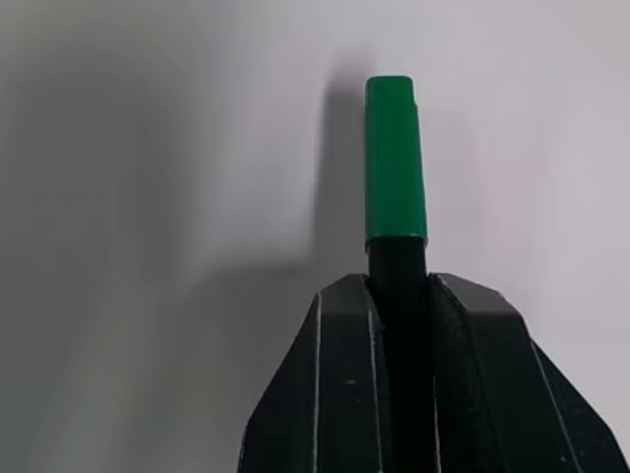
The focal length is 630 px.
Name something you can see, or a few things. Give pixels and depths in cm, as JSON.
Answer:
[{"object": "dark marker", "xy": [397, 267], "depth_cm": 9.3}]

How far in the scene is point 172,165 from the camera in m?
0.126

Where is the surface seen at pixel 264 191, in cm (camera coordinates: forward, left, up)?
(12.8, 1.0, 0.9)

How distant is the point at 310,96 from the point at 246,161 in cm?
2.1

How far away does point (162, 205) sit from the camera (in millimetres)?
123

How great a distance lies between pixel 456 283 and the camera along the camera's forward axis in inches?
3.43

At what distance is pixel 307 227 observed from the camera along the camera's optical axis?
0.421 ft

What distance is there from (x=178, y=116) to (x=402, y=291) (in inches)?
2.57

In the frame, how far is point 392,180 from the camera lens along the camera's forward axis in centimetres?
10.1

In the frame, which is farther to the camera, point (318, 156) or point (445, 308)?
point (318, 156)

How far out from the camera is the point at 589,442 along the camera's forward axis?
62mm

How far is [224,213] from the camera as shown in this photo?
0.125 m

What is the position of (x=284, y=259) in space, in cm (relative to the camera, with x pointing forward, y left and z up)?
(12.5, 0.6, -0.5)

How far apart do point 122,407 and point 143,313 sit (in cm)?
1.7

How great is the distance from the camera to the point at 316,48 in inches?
5.58

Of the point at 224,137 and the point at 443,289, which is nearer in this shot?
the point at 443,289
